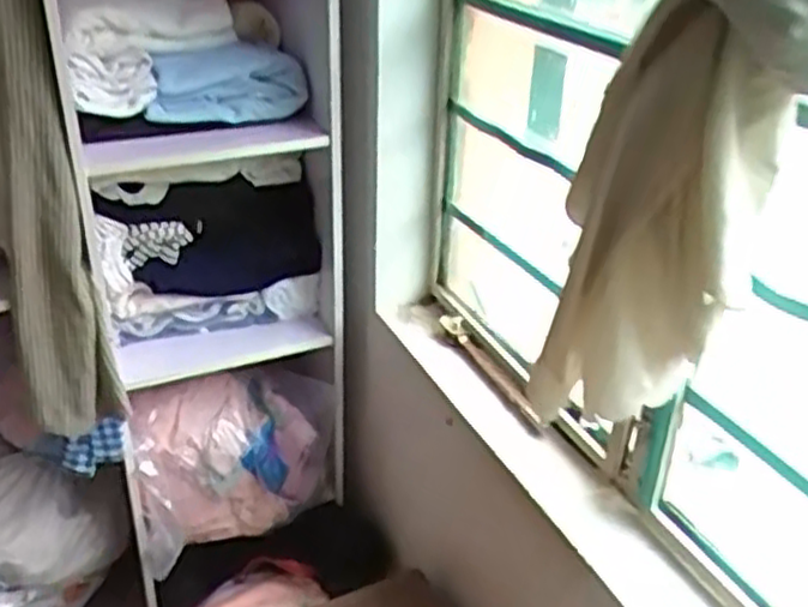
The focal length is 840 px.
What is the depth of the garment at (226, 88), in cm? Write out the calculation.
Endpoints: (157, 84), (308, 84)
True size ≈ 25.2 cm
Size in the image = 308 - 157 = 151 px
Depth = focal length · true size / size in the image = 840 · 25.2 / 151 = 140.2 cm
